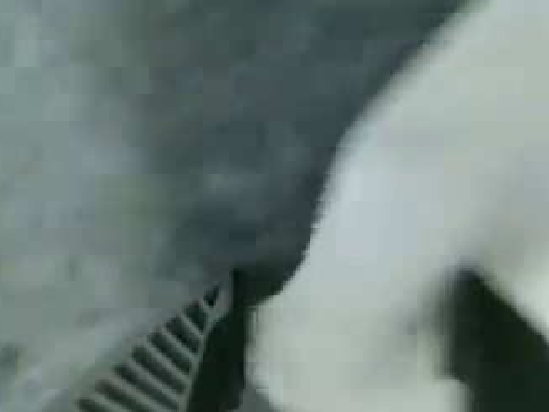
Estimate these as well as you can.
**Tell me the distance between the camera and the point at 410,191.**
about 11.2 cm

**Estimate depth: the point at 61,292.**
about 12.4 cm

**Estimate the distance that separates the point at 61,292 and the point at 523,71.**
about 7.9 cm

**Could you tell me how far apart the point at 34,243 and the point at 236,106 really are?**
about 3.9 cm

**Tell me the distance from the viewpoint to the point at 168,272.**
about 12.1 cm

